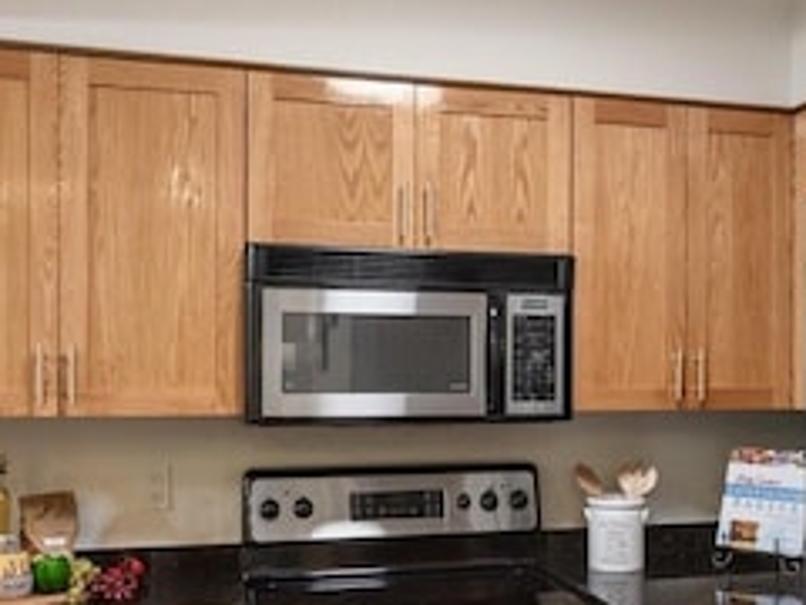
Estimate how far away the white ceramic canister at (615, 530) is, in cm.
260.4
